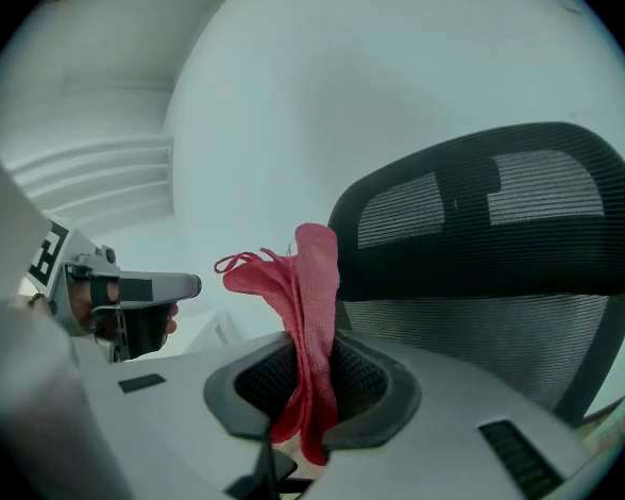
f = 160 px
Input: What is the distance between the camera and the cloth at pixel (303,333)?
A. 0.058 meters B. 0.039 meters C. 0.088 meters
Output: C.
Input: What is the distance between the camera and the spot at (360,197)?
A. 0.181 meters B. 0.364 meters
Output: A.
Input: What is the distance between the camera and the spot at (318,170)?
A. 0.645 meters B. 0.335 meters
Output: B.
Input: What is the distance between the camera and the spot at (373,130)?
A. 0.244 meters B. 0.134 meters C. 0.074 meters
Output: A.
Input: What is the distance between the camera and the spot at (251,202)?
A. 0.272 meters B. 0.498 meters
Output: B.
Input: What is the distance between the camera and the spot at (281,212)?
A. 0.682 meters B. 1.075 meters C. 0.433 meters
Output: C.
